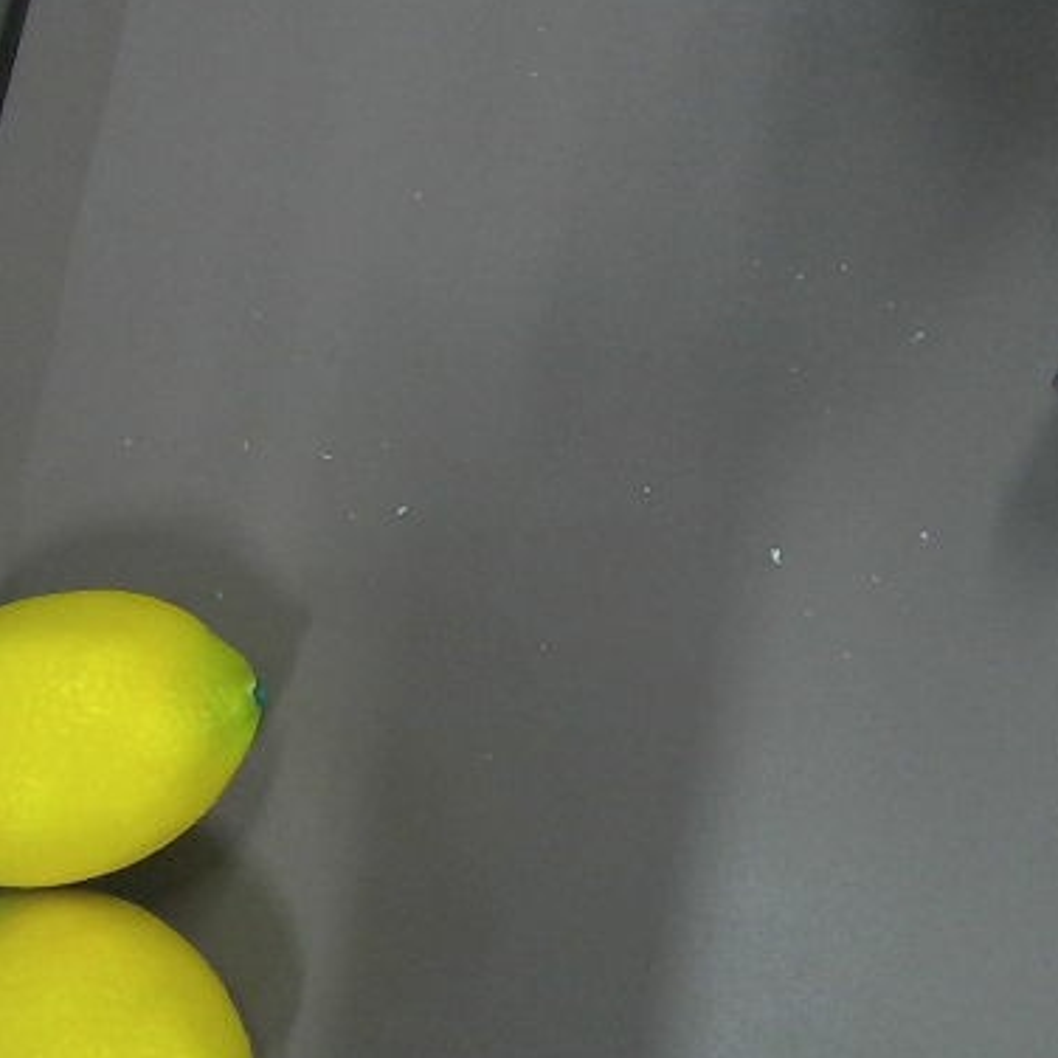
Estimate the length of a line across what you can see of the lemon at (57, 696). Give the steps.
Actual size ~ 6.5 cm
Opposite edges: (33, 597), (102, 873)
Size in the image = sqrt((102 - 33)**2 + (873 - 597)**2) = 284 px
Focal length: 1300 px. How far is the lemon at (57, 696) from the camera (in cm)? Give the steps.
Depth = focal length * actual size / size in the image = 1300 * 6.5 / 284 = 29.8 cm
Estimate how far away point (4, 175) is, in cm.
35.7
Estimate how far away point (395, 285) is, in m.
0.344
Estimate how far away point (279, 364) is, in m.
0.346
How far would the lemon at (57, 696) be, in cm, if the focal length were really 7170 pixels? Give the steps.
Depth = focal length * actual size / size in the image = 7170 * 6.5 / 284 = 164.1 cm
